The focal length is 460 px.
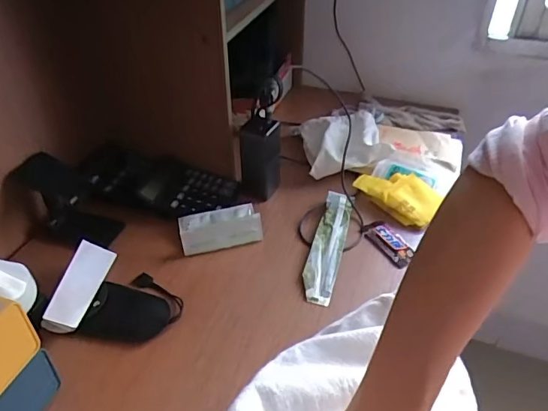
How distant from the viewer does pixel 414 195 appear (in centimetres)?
71.7

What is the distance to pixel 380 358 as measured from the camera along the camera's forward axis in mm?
300

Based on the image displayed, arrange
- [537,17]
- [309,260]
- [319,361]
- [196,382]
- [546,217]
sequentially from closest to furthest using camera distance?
[546,217]
[319,361]
[196,382]
[309,260]
[537,17]

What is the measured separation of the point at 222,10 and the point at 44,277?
440 millimetres

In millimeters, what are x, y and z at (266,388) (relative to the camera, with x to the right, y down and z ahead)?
(-5, 126, 317)

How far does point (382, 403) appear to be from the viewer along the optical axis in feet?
0.91

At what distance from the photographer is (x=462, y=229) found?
308 mm

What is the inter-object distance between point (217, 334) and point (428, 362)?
1.037ft

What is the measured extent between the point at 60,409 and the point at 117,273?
0.603ft

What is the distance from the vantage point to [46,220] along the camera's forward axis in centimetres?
67.6

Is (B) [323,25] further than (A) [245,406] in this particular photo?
Yes

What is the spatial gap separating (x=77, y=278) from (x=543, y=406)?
1.26m

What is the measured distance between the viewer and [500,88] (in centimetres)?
87.1

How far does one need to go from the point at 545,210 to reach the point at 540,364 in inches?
48.36

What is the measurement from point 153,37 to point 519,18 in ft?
2.23

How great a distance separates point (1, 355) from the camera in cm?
40.8

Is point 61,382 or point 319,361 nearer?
point 319,361

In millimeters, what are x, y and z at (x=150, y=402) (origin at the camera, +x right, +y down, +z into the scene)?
(-132, 210, 492)

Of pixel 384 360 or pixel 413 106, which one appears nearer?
pixel 384 360

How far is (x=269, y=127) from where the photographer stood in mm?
675

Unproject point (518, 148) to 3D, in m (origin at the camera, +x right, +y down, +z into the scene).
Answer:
(0.150, -0.035, 0.283)

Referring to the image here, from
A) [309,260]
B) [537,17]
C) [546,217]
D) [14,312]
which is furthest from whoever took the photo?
[537,17]

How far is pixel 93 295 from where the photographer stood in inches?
22.99
